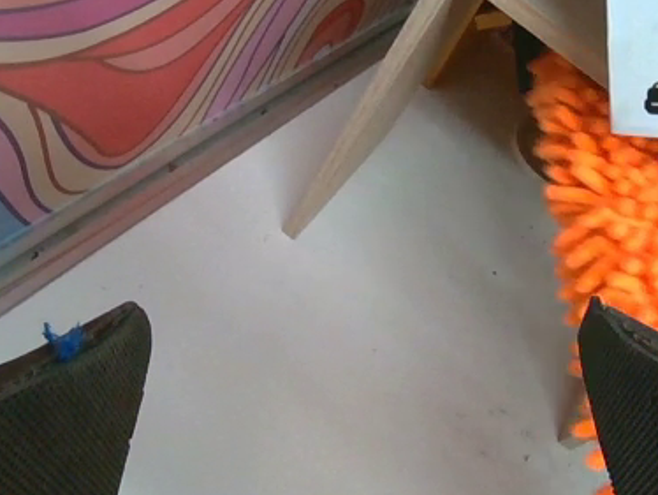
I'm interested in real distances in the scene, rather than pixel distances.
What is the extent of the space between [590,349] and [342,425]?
0.317m

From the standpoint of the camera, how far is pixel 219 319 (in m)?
0.449

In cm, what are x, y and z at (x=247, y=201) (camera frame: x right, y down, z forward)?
(-5.9, -3.4, 51.0)

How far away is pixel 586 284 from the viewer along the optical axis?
304 mm

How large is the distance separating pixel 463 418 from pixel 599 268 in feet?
0.695

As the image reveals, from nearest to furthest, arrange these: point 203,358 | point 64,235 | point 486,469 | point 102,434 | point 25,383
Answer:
point 25,383
point 102,434
point 203,358
point 486,469
point 64,235

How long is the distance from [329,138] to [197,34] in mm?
143

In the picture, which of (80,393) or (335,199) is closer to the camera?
(80,393)

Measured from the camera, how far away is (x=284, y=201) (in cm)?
52.2

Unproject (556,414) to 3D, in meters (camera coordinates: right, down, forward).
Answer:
(0.170, 0.124, 0.507)

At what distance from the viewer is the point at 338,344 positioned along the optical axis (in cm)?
47.2

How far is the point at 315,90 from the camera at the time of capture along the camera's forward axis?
67.9 centimetres

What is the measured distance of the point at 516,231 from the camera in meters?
0.600

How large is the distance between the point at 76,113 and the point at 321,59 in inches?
12.58

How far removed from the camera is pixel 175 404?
40.9 cm

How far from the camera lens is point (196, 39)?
1.601ft

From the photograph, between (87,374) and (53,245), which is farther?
(53,245)

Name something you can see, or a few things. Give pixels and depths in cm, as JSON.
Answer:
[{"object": "duster", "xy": [653, 236], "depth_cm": 29.3}]
